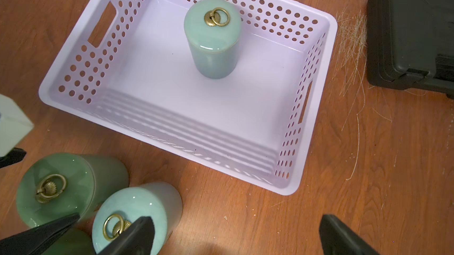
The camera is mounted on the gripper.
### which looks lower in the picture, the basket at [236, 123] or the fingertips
the fingertips

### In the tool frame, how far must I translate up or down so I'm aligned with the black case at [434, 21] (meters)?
up by 0.10 m

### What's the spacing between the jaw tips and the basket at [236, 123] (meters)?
0.22 m

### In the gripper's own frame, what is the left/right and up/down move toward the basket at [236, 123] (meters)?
left by 0.01 m, down by 0.05 m

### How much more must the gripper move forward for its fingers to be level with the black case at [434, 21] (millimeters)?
283 mm

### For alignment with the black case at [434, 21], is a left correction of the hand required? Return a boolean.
false

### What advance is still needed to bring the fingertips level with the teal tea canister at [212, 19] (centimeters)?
20 cm

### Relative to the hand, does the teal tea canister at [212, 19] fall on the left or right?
left

